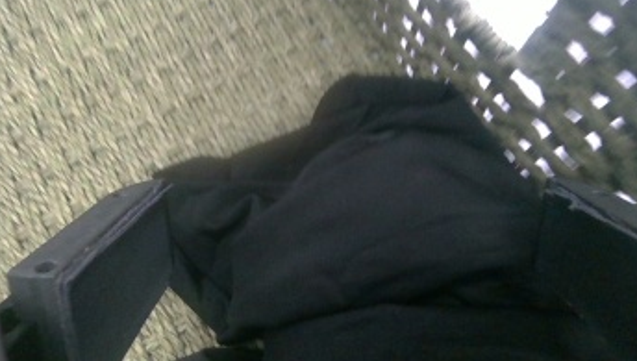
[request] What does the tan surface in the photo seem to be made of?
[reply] It seems to be made of a woven, straw-like material.
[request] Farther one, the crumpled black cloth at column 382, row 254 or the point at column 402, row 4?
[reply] point at column 402, row 4
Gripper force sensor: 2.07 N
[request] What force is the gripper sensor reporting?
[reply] The gripper force sensor is reporting 2.07 N.
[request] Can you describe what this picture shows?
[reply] A crumpled dark item lies between two black gripper jaws, with a tan woven surface on the left and a blurry surface full of holes letting light through at the upper right.
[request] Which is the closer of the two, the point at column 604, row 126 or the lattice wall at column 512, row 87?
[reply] point at column 604, row 126
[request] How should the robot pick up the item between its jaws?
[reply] It should close the jaws on a bunched-up fold and lift slowly so the soft material doesn't slip or snag.
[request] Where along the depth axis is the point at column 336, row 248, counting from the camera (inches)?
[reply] 4.9
